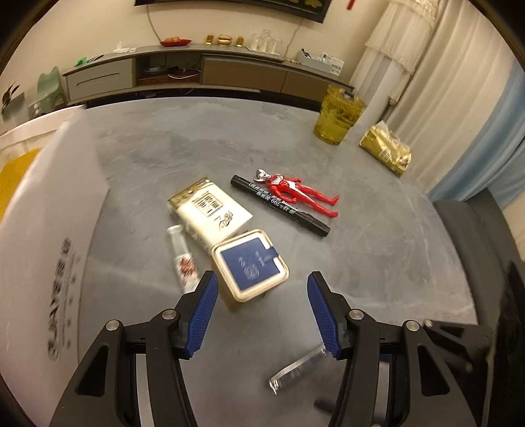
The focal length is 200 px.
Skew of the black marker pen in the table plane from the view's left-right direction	28°
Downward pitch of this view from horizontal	51°
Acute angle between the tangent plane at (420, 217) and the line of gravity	90°
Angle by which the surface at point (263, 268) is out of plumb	88°
